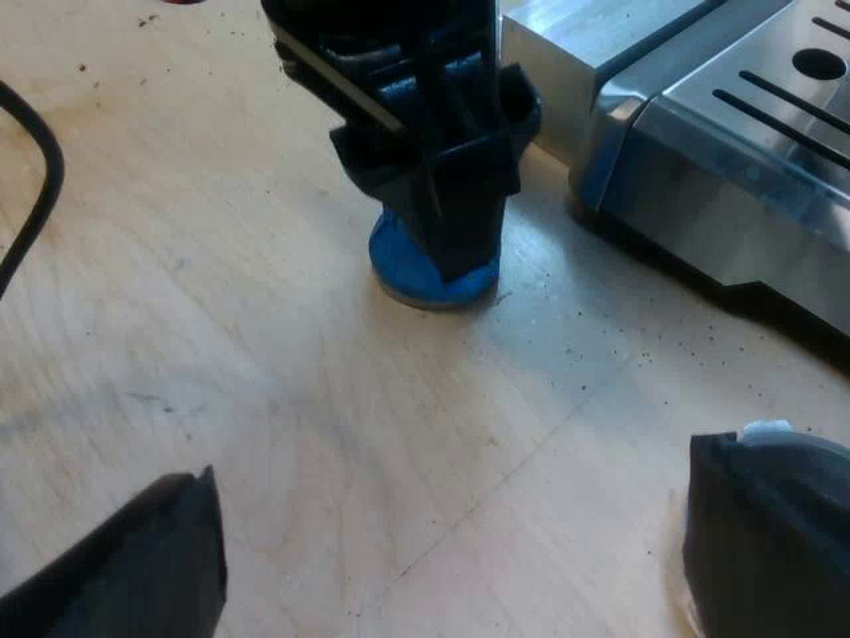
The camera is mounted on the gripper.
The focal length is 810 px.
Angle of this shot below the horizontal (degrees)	52
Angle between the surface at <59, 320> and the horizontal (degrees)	0
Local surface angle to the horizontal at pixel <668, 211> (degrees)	79
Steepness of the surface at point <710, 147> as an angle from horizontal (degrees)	24
